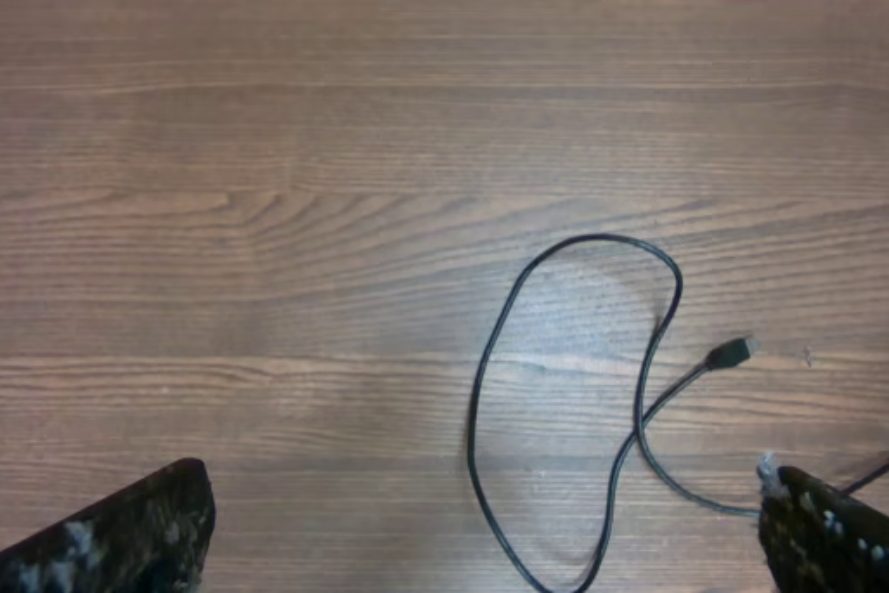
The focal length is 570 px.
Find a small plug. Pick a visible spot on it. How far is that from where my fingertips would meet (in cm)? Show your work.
Where the fingertips would meet: pixel (487, 492), depth ≈ 9.5 cm
Small plug: pixel (735, 351), depth ≈ 41.8 cm
Forward = object depth − fingertip depth = 41.8 − 9.5 = 32.3 cm
Right of the fingertips ≈ 18.2 cm
Down from the fingertips ≈ 1.0 cm
Straight-line distance = √(forward² + right² + down²) = √(32.3² + 18.2² + 1.0²) = 37.1 cm
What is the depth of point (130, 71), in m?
0.436
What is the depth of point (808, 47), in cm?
46.8
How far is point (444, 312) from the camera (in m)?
0.414
